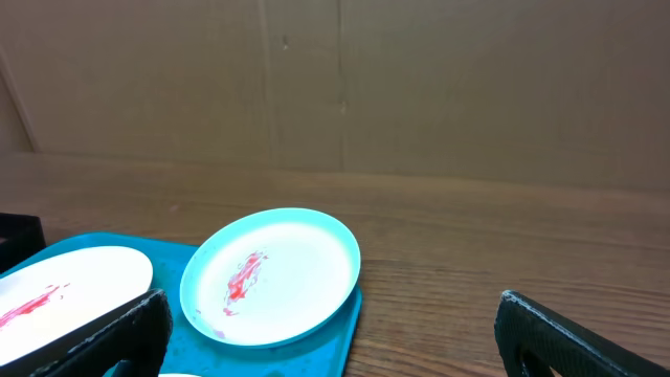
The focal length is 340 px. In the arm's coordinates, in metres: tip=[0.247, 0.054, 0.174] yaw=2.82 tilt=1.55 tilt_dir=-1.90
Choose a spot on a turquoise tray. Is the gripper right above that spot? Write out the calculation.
Turquoise tray: at (312, 356)
Going straight down, the gripper lands: below the picture
Offset right in the picture ≈ -0.025 m
Offset up in the picture ≈ 0.126 m
Picture right, in the arm's axes = (cos(yaw), sin(yaw)) = (cos(2.82), sin(2.82)) = (-0.949, 0.316)
Picture up, in the arm's axes = (-sin(yaw), cos(yaw)) = (-0.316, -0.949)
Move = offset right · picture right + offset up · picture up = -0.025 · (-0.949, 0.316) + 0.126 · (-0.316, -0.949) = (-0.016, -0.127) m
Target = tip + move = (0.247, 0.054) + (-0.016, -0.127) = (0.231, -0.073) m
Distance to move = √((-0.016)² + (-0.127)²) = 0.128 m
Lined up (within 0.02 m)? 0.128 ≥ 0.02, so no
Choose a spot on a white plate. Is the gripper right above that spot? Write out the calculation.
White plate: at (75, 286)
Going straight down, the gripper lands: below the picture
Offset right in the picture ≈ -0.299 m
Offset up in the picture ≈ 0.223 m
Picture right, in the arm's axes = (cos(yaw), sin(yaw)) = (cos(2.82), sin(2.82)) = (-0.949, 0.316)
Picture up, in the arm's axes = (-sin(yaw), cos(yaw)) = (-0.316, -0.949)
Move = offset right · picture right + offset up · picture up = -0.299 · (-0.949, 0.316) + 0.223 · (-0.316, -0.949) = (0.213, -0.306) m
Target = tip + move = (0.247, 0.054) + (0.213, -0.306) = (0.460, -0.252) m
Distance to move = √(0.213² + (-0.306)²) = 0.373 m
Lined up (within 0.02 m)? 0.373 ≥ 0.02, so no
